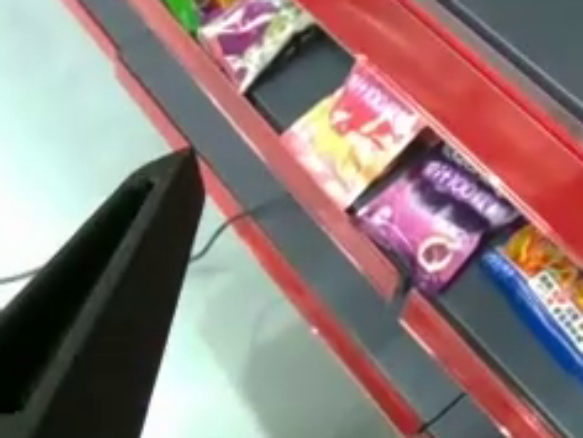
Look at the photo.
How far away from the viewer does the surface at (416, 159) sit? Round it. Answer in a sentence.
Answer: The photo places the surface at (416, 159) at a depth of 0.8 m.
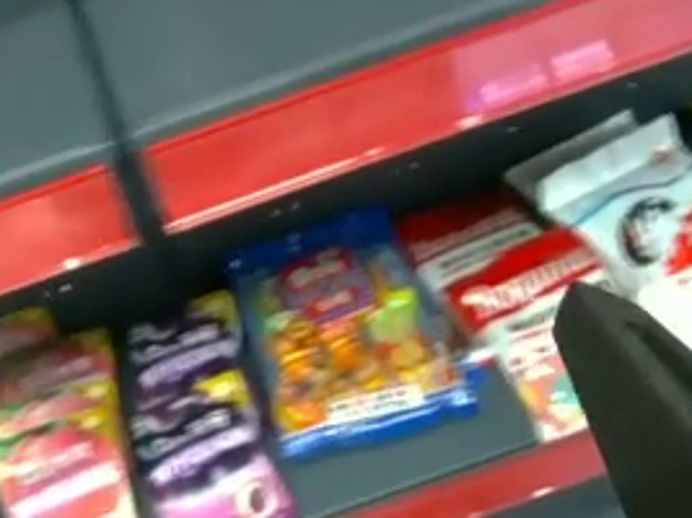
How far away from the viewer does the surface at (206, 11) sit? Round it. Answer in a sentence.
Answer: The photo places the surface at (206, 11) at a depth of 0.4 m.
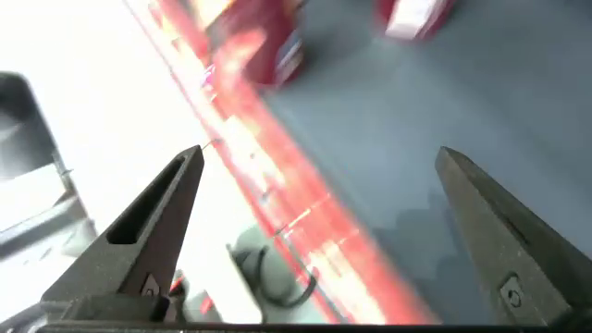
How far away from the viewer does the surface at (271, 270) sit? Round it. Answer in a sentence.
Answer: The photo places the surface at (271, 270) at a depth of 1.1 m.
